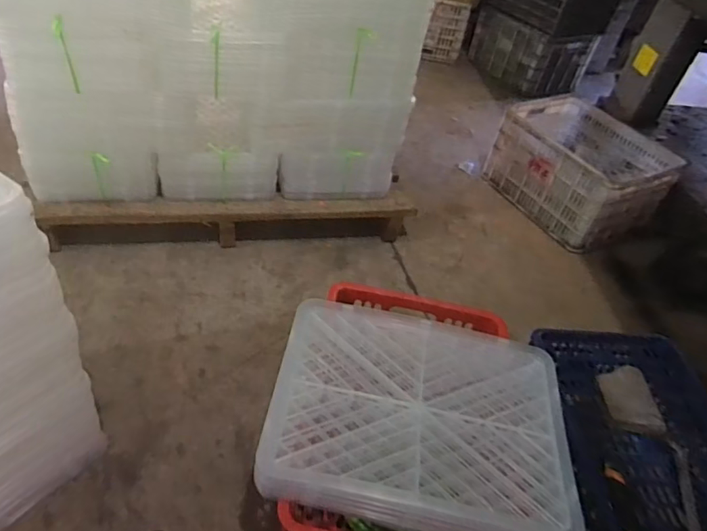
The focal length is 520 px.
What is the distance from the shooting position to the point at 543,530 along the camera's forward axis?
0.66 metres

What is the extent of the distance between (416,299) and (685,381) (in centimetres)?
59.5

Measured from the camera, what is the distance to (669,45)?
1716 millimetres

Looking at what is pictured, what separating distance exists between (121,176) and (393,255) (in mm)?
767

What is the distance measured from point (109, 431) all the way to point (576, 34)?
86.84 inches

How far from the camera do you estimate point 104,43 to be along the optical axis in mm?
1065

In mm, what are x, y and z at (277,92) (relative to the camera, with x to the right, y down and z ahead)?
(-186, -411, 1241)

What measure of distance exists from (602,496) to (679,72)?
1425 mm

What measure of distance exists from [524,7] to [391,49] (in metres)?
1.32

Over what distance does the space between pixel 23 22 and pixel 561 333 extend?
127.0cm

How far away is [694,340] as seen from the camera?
157.6 centimetres

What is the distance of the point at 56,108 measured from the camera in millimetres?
1109

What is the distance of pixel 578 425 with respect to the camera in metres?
0.98

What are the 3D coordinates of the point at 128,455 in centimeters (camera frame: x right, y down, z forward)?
(-44.0, 36.9, 96.0)

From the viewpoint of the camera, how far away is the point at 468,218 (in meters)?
1.73

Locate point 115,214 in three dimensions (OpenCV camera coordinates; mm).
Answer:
(-631, -133, 1322)

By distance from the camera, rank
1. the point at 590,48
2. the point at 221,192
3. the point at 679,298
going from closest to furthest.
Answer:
the point at 221,192 → the point at 679,298 → the point at 590,48

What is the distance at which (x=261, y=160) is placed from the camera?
1.34 meters

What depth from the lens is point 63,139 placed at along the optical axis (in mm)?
1156

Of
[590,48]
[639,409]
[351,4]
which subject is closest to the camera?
[639,409]

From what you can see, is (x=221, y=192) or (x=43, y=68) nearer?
(x=43, y=68)

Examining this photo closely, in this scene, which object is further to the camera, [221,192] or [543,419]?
[221,192]

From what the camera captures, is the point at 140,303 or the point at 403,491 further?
the point at 140,303
